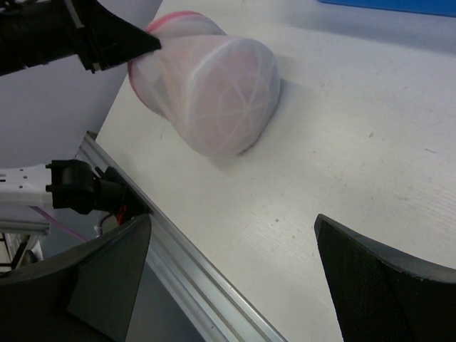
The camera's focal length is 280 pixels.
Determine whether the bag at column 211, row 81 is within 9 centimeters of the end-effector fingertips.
no
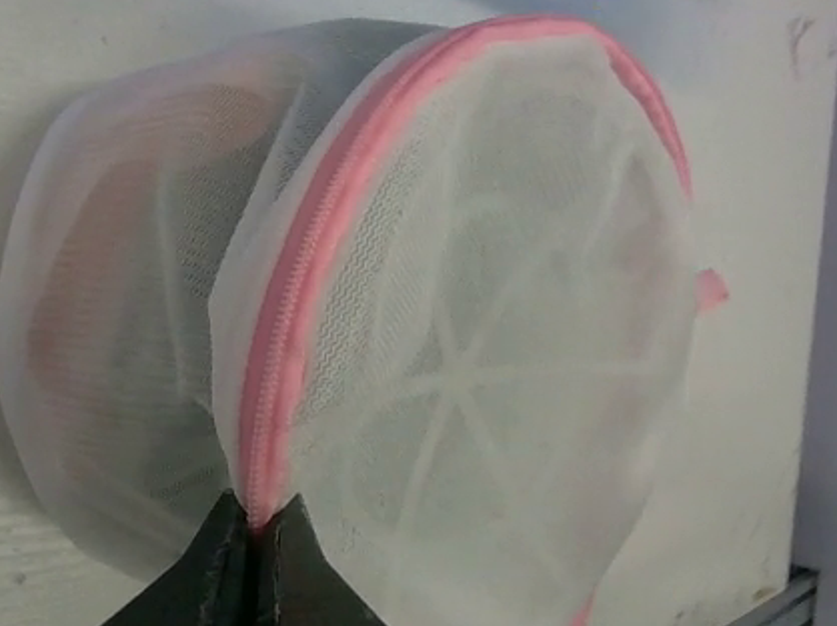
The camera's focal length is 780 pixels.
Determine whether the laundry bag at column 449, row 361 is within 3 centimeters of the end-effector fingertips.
no
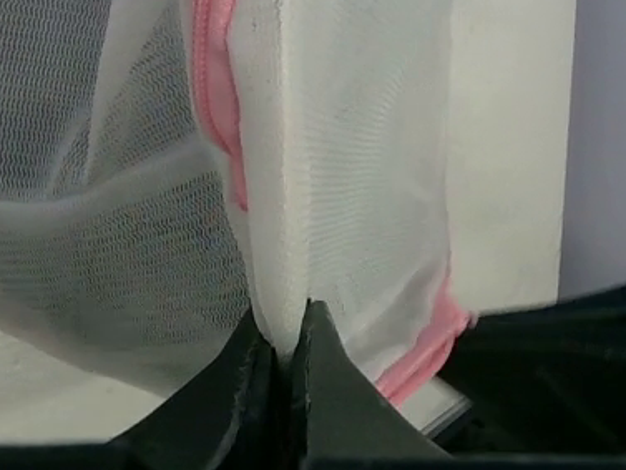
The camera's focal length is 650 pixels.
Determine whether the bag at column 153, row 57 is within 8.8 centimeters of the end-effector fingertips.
yes
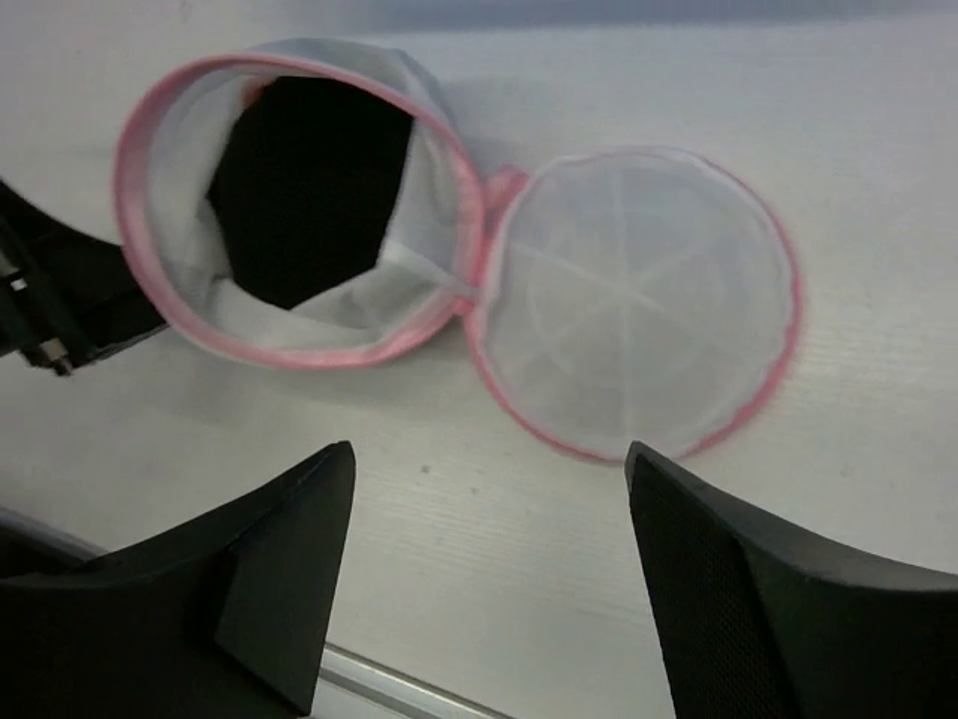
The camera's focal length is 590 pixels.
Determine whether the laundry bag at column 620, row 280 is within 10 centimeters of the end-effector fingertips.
no
